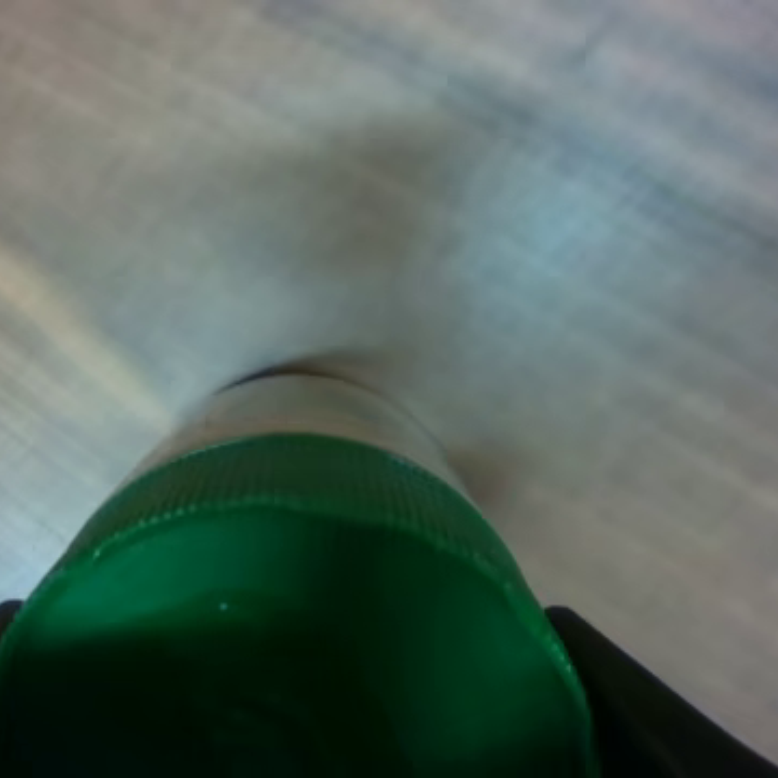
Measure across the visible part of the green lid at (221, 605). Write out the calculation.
True span: about 4.9 cm
Edges: (24, 605), (539, 605)
Span in pixels = 539 - 24 = 515 px
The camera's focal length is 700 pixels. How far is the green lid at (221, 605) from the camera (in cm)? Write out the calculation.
Depth = focal length * true span / span in pixels = 700 * 4.9 / 515 = 6.7 cm
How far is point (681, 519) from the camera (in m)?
0.147
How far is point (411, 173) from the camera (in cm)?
14.2
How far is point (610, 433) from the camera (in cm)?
14.6
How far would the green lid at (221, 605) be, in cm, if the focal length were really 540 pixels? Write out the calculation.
Depth = focal length * true span / span in pixels = 540 * 4.9 / 515 = 5.1 cm
